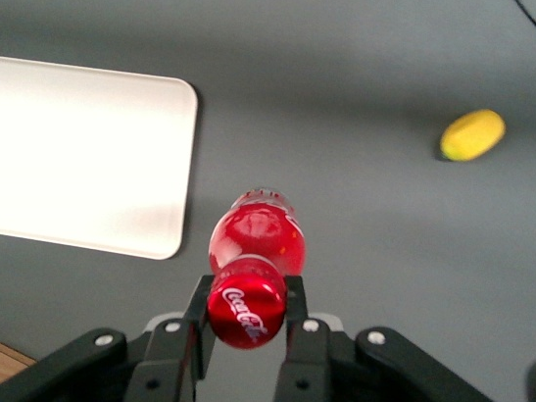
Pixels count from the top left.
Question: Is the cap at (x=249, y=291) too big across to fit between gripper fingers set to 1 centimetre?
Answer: yes

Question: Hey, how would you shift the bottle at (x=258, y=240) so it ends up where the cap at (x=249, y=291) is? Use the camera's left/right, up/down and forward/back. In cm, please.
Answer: 0.1 left, then 0.6 down, then 5.0 back

